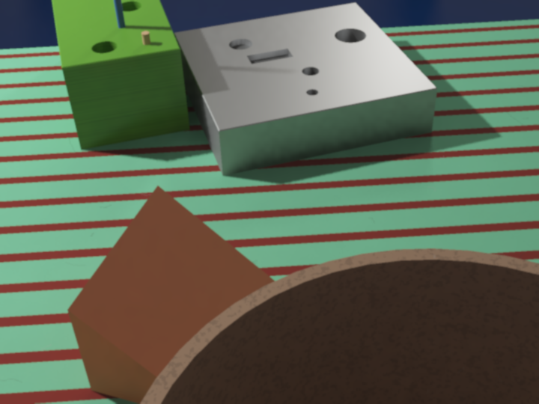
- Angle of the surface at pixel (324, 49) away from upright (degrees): 90
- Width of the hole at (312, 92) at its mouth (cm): 0.7
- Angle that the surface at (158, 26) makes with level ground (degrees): 0
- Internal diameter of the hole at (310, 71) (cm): 1.0
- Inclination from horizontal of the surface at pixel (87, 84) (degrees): 90
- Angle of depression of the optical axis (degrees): 39
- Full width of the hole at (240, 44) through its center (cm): 1.5
